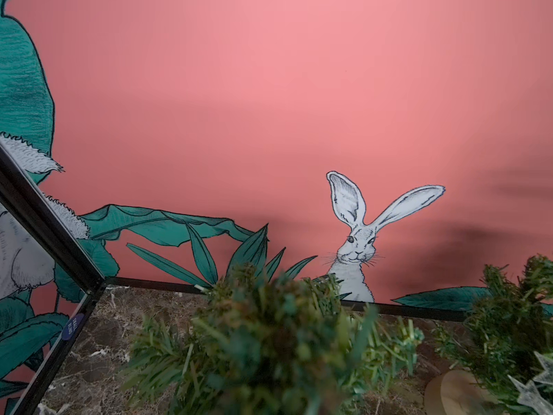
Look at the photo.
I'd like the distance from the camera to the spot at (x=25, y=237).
About 366mm
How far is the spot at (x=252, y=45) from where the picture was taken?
About 223mm
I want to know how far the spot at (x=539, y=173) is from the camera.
About 308mm
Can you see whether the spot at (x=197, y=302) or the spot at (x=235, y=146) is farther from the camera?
The spot at (x=197, y=302)
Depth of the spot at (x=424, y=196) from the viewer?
About 338mm
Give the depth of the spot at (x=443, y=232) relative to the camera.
About 382mm
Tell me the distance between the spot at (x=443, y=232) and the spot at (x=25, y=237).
About 677mm
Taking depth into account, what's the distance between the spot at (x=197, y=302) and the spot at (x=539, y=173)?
About 565mm
